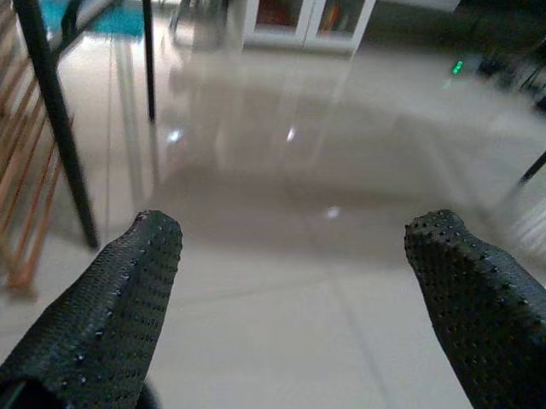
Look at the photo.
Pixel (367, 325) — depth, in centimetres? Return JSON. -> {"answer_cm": 81.5}
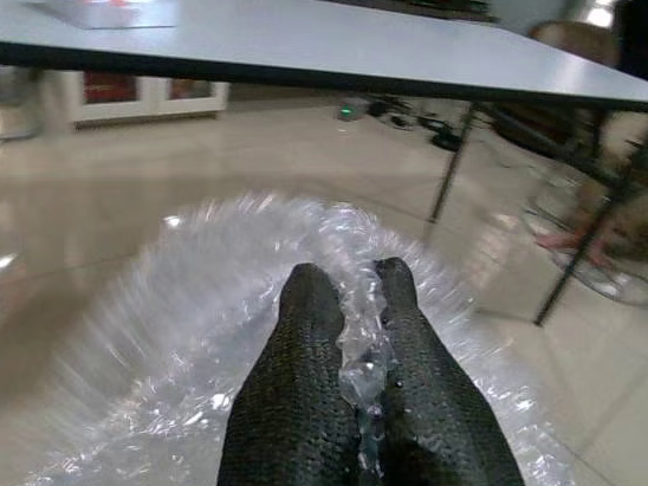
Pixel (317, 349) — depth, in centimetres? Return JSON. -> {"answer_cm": 6.8}
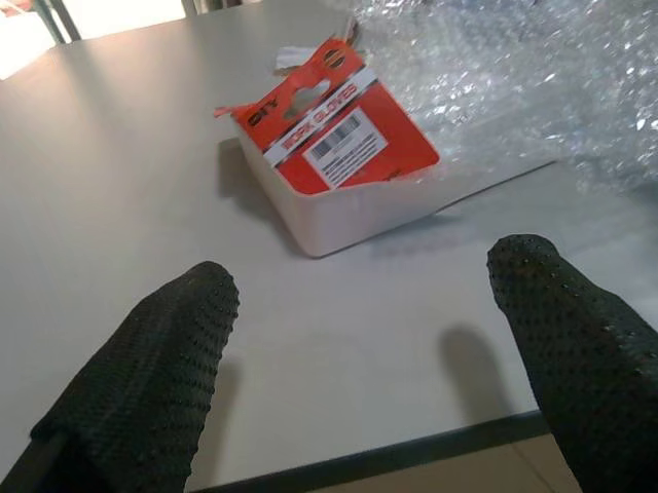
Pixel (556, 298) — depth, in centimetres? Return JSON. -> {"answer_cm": 7.3}
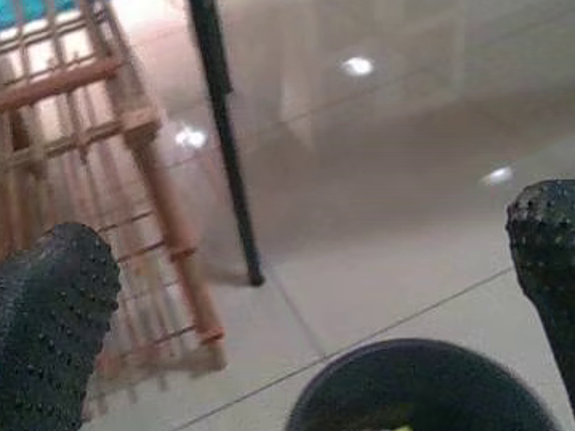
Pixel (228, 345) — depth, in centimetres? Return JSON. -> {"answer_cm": 99.0}
